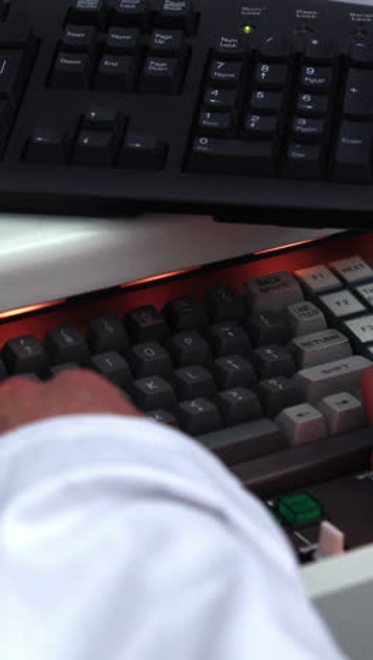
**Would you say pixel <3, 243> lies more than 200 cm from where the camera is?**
No

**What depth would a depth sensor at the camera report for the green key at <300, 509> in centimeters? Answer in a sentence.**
The depth is 99.6 cm.

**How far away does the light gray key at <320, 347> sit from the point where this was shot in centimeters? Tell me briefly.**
108.5 cm.

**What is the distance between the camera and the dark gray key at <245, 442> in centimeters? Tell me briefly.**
Roughly 103.1 cm from the viewpoint.

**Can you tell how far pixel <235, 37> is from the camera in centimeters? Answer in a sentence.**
I'd estimate 115.2 cm.

